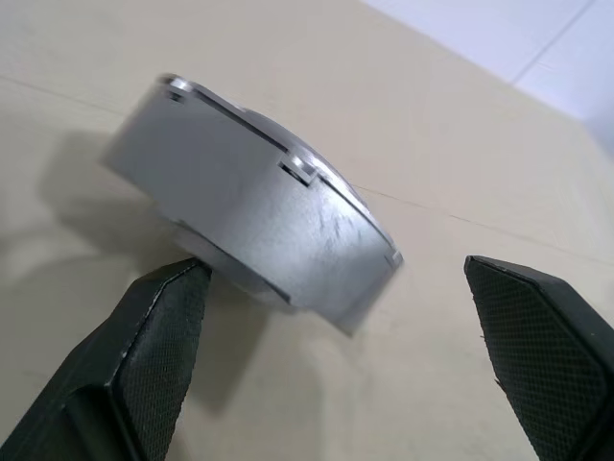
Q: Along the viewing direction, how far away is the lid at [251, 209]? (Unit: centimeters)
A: Approx. 8.8cm
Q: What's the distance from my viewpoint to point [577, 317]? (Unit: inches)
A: Approx. 2.6in
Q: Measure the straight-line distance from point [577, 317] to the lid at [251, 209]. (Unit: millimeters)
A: Approx. 67mm
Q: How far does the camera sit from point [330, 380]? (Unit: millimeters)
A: Approx. 140mm
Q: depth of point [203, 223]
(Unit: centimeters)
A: Approx. 8.5cm
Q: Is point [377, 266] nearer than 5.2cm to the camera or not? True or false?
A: False
